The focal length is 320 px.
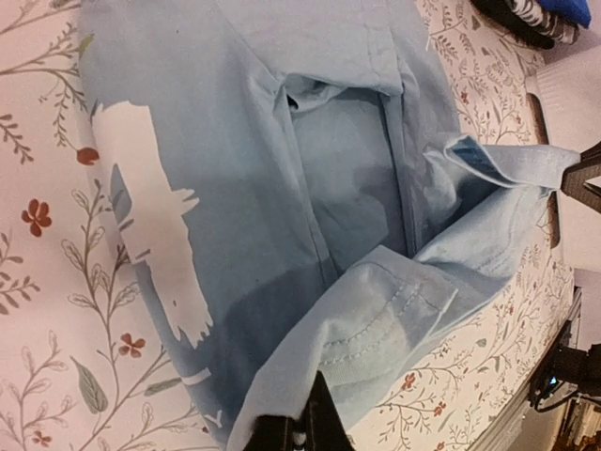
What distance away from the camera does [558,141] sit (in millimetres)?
334

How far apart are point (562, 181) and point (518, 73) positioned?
1.028 feet

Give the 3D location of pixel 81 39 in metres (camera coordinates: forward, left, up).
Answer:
(0.120, 0.110, 0.092)

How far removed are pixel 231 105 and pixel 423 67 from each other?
165mm

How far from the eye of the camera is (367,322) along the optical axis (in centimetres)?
11.1

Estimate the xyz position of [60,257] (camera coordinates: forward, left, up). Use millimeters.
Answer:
(124, 113, -18)

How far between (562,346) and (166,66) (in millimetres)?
681

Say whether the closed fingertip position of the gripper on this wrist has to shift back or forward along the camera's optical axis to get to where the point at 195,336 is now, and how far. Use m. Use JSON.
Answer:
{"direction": "forward", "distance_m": 0.050}

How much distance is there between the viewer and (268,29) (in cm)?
15.9

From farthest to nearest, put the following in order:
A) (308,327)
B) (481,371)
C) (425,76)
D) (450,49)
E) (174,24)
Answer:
(481,371)
(450,49)
(425,76)
(174,24)
(308,327)

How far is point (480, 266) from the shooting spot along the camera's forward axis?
15.9 centimetres

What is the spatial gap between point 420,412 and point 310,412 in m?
0.239

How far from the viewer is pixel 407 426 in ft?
0.764

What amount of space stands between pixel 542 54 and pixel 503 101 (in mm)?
287

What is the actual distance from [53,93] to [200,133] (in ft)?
0.272

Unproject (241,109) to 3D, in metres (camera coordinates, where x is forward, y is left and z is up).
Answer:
(0.155, 0.028, 0.057)

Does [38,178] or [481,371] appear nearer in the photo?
[38,178]

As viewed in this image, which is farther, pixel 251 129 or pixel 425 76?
pixel 425 76

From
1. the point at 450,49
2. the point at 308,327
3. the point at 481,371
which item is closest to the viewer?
the point at 308,327

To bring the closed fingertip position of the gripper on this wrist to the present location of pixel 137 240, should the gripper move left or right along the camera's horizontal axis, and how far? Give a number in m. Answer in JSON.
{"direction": "left", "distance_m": 0.071}

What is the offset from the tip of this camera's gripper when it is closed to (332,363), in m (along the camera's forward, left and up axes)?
(0.010, -0.012, 0.002)

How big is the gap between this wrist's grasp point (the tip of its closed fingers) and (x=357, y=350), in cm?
2.6

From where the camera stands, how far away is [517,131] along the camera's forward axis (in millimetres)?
328

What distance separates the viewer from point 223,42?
14.9cm

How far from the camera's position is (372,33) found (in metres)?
0.194

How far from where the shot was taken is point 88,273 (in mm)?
131

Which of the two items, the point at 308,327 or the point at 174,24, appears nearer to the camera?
the point at 308,327
